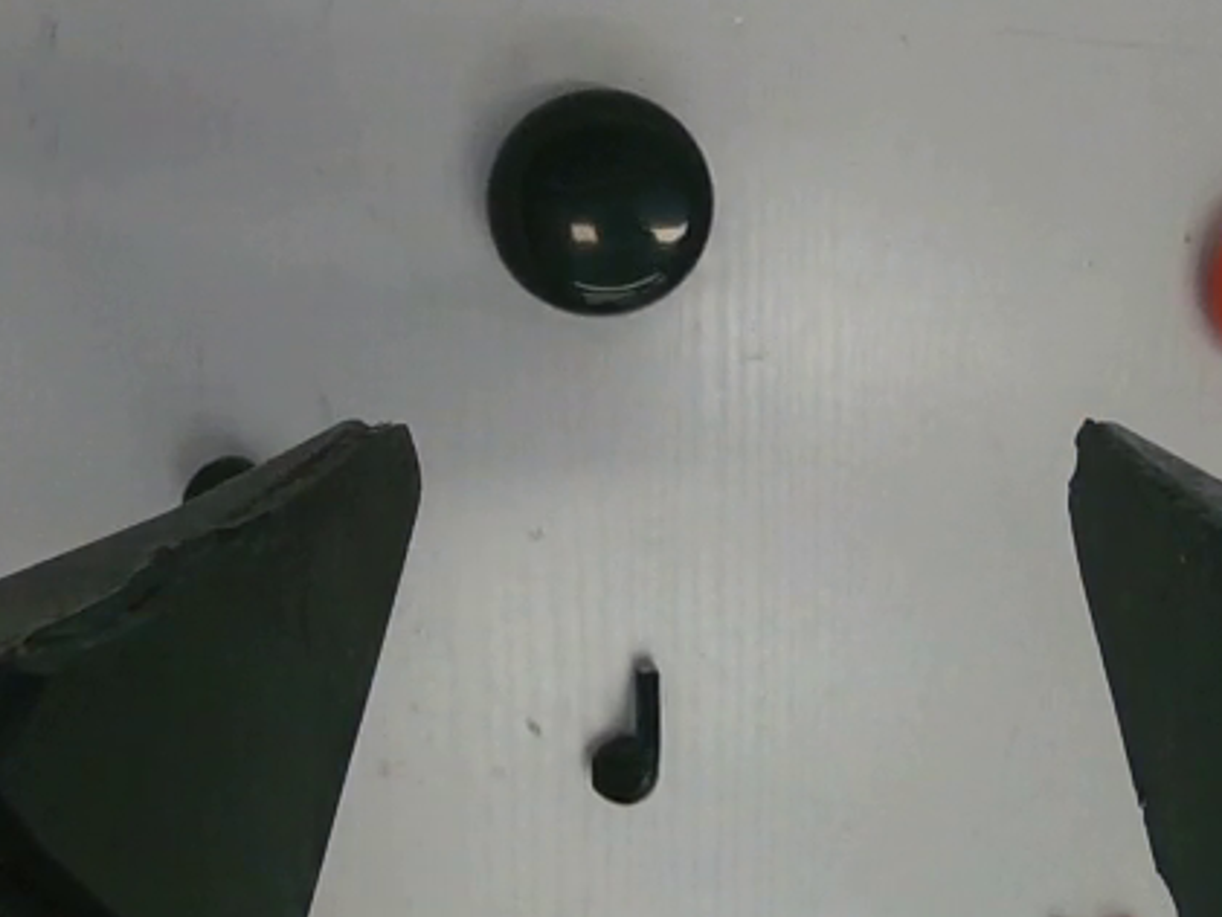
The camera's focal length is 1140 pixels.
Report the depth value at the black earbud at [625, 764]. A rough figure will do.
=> 270 millimetres.
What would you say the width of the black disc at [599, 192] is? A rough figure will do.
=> 47 millimetres.
